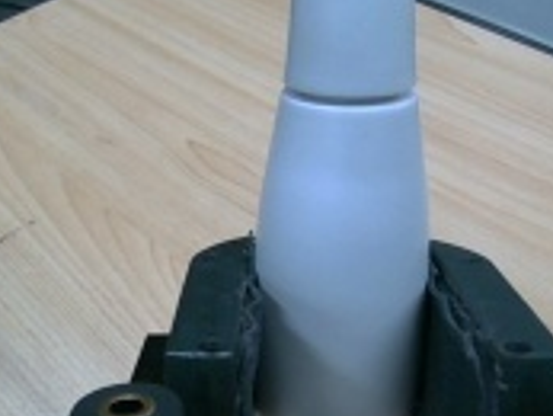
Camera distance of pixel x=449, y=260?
9.7 centimetres
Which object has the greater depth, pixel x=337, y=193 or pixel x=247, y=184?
pixel x=247, y=184
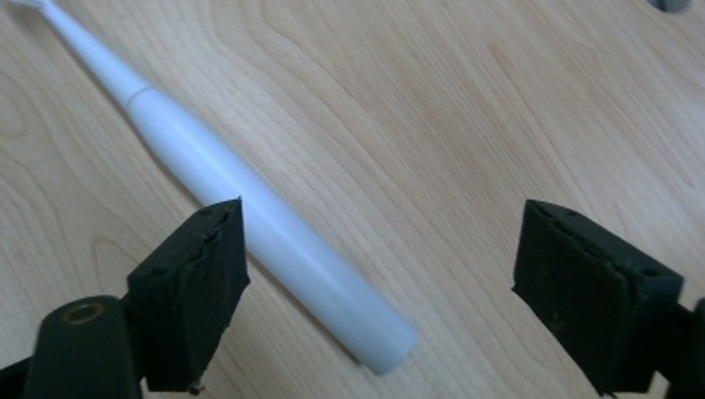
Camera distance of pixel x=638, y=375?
6.8 centimetres
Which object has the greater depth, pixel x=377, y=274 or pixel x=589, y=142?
pixel x=589, y=142
